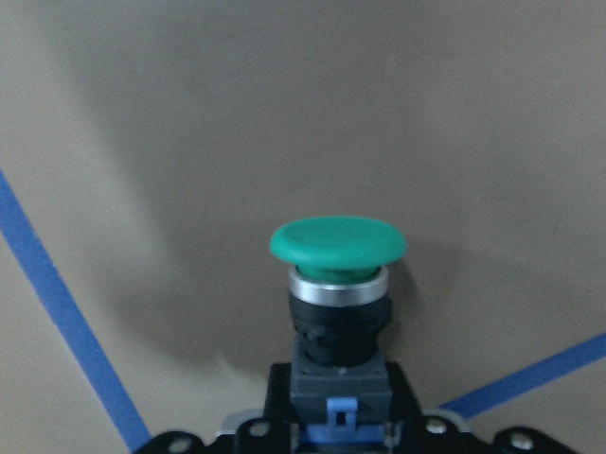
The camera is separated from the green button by 5 inches.
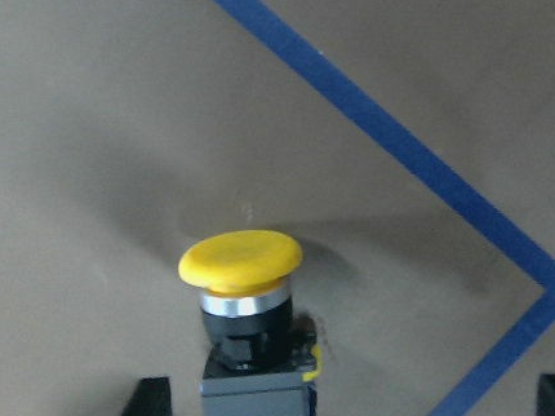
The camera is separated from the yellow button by 8 inches.
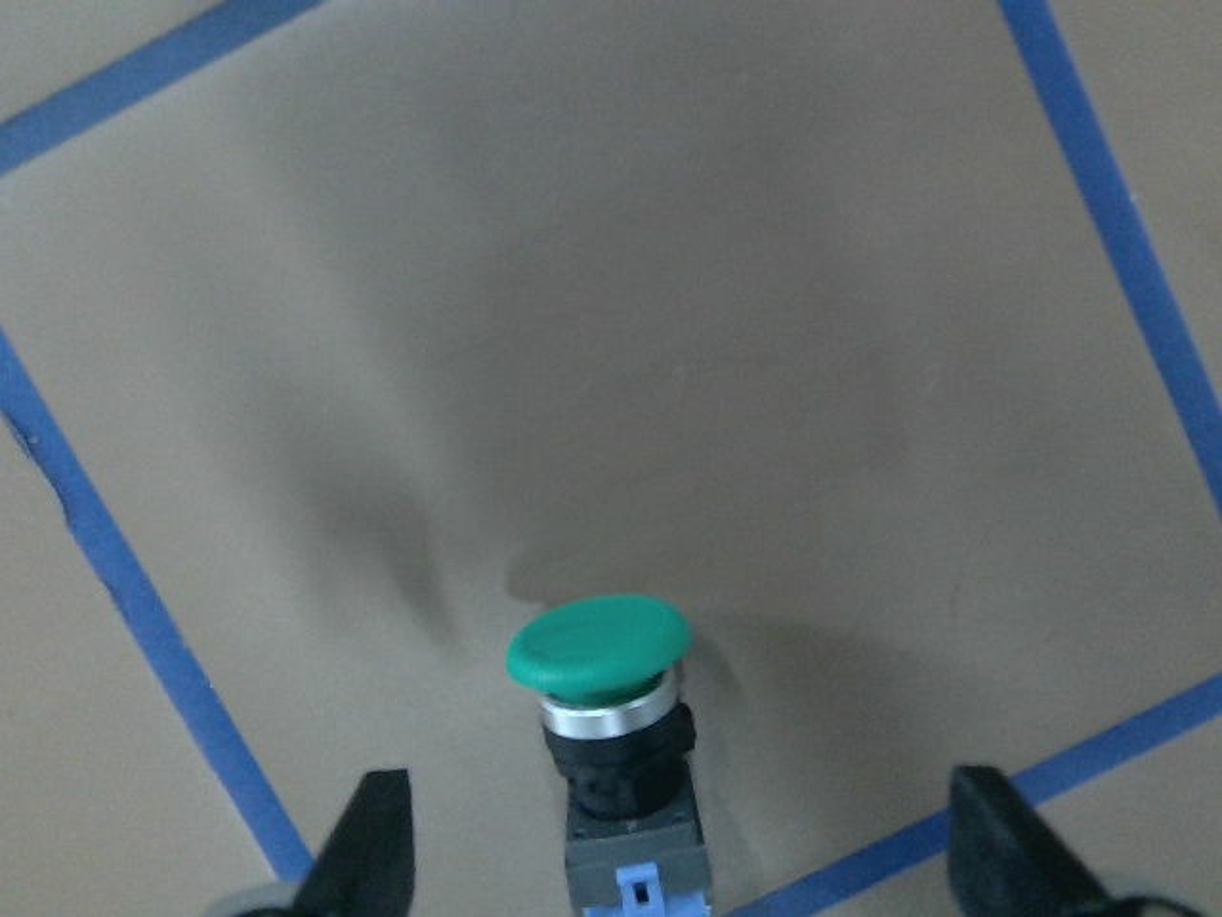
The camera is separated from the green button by 7 inches.
